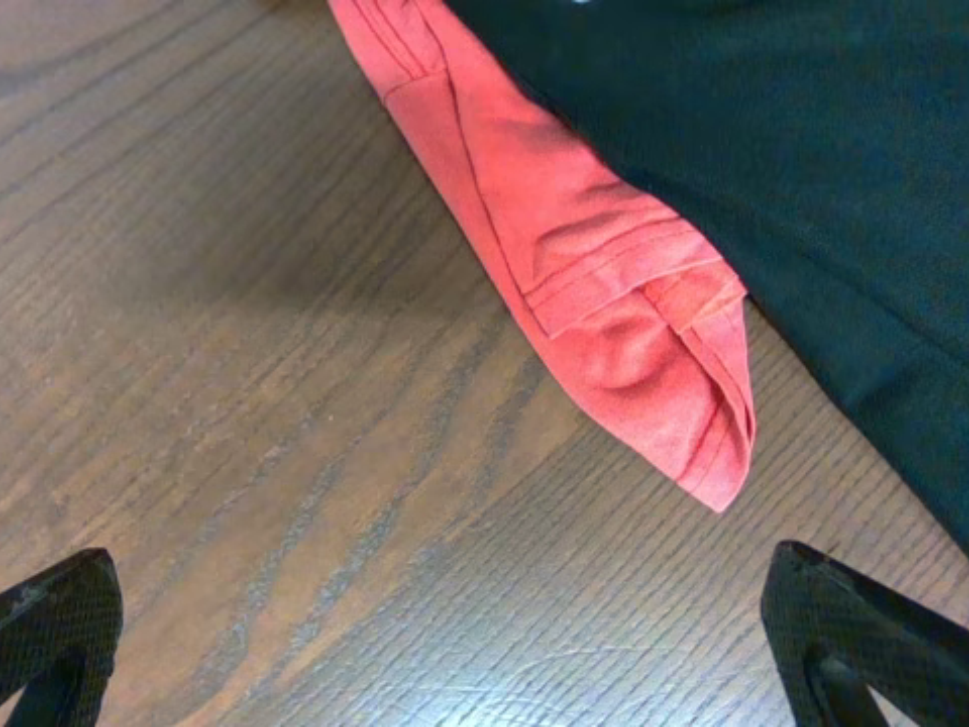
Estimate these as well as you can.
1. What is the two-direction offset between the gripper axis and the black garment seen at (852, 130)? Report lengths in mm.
right: 144 mm; up: 50 mm
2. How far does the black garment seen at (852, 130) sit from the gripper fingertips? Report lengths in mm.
228 mm
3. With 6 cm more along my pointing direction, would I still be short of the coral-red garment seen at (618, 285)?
yes
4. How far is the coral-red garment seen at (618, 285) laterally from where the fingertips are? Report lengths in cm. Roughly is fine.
right: 6 cm
